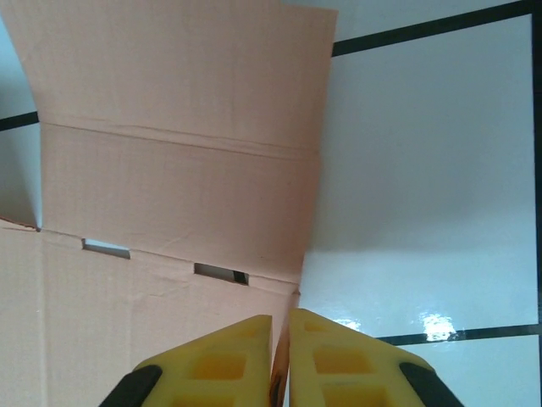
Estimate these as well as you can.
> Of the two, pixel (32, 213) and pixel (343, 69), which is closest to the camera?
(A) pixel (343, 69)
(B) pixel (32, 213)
(A)
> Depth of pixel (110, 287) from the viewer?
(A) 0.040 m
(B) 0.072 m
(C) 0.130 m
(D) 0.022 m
(C)
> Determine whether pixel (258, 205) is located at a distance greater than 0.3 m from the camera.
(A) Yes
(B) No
(B)
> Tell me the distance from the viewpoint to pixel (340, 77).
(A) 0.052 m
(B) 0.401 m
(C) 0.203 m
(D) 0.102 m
(D)
